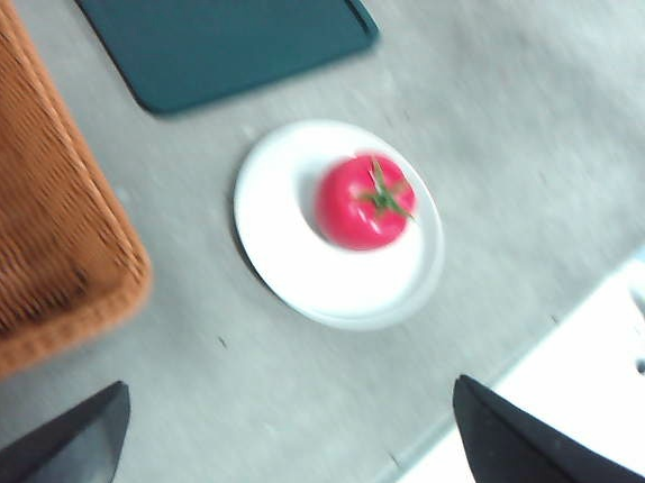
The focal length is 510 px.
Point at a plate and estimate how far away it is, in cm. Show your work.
Pixel: (344, 289)
Opposite edges: (271, 134), (407, 315)
Size in pixels = √((407 - 271)² + (315 - 134)²) = 226 px
True size ≈ 19.6 cm
Depth = focal length · true size / size in pixels = 510 · 19.6 / 226 = 44.2 cm
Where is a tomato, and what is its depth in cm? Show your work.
Pixel: (366, 197)
Opposite edges: (317, 223), (408, 184)
Size in pixels = √((408 - 317)² + (223 - 184)²) = 99 px
True size ≈ 8.0 cm
Depth = focal length · true size / size in pixels = 510 · 8.0 / 99 = 41.2 cm
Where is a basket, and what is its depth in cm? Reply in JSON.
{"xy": [36, 266], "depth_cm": 34.6}
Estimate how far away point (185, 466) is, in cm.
34.4
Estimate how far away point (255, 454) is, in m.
0.361
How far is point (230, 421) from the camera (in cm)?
36.3
